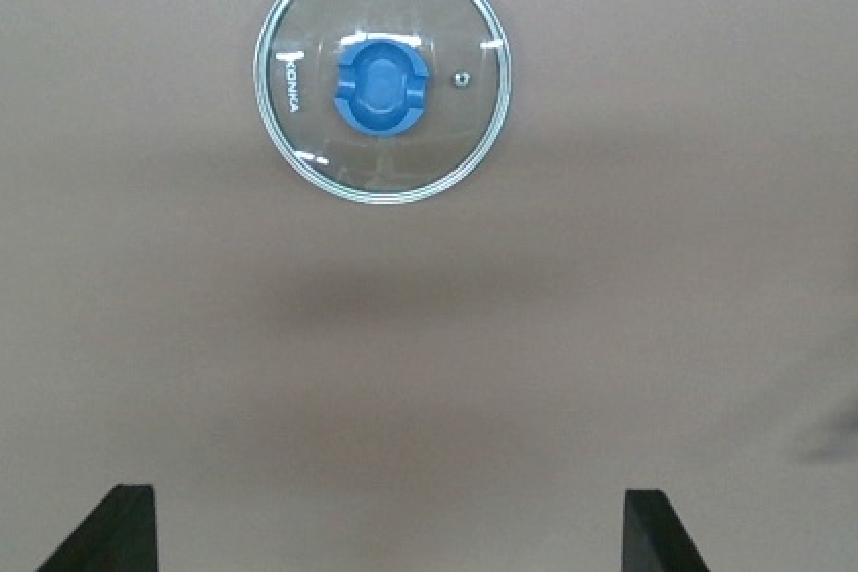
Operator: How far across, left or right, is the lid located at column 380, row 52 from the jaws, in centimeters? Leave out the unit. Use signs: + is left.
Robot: +2.8
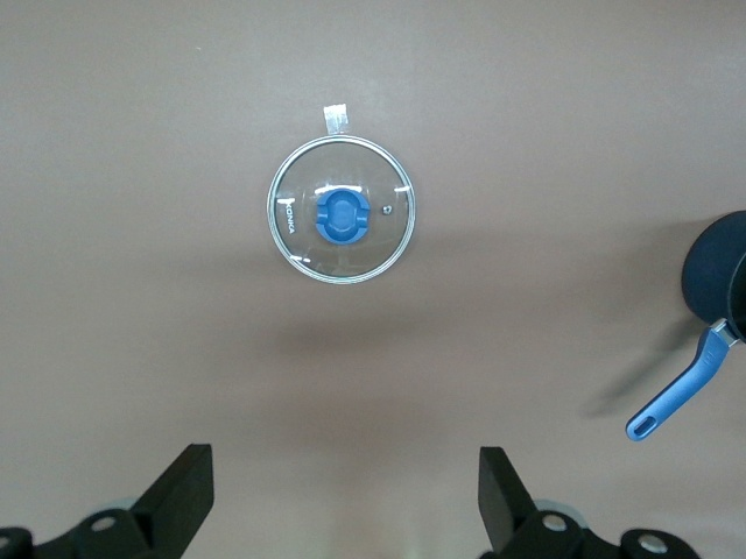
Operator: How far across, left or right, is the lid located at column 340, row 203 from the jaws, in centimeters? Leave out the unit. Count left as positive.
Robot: +2.8
